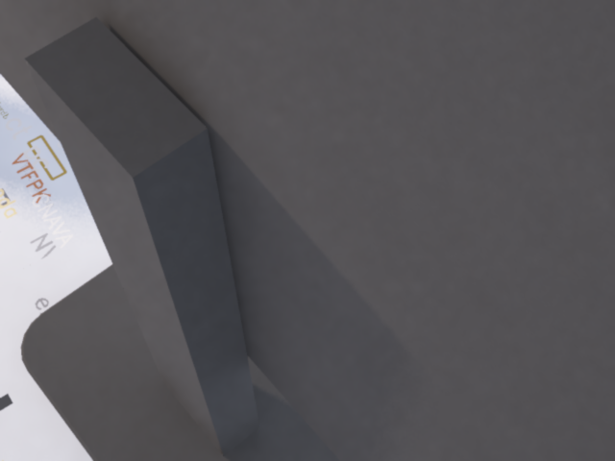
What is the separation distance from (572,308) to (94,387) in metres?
0.383

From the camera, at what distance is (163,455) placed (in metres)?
0.465

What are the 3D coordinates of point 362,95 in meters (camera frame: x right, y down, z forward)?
(0.010, -0.025, 0.160)

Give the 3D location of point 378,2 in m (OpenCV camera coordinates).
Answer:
(0.011, -0.036, 0.138)

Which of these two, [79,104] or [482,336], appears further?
[79,104]

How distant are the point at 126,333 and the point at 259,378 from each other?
83 millimetres

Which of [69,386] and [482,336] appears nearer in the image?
[482,336]

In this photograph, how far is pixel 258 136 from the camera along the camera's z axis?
21.6 cm

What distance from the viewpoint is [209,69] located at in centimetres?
21.5

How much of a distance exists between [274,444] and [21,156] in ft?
0.860

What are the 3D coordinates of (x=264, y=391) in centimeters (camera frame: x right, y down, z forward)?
(-2.4, 9.0, 48.3)

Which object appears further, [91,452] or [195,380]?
[91,452]

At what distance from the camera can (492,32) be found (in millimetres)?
120

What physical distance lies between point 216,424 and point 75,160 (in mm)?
181

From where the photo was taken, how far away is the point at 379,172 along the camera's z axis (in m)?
0.174

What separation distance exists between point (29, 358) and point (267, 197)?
306 millimetres

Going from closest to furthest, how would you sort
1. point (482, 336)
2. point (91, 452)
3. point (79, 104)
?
point (482, 336) < point (79, 104) < point (91, 452)

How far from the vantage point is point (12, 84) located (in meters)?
0.464

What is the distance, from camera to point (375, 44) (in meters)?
0.146

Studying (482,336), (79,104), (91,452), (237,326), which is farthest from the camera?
(91,452)

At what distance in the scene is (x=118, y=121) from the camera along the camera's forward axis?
0.240 meters

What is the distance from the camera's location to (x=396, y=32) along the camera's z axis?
0.455ft

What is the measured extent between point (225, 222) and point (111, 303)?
0.801 ft
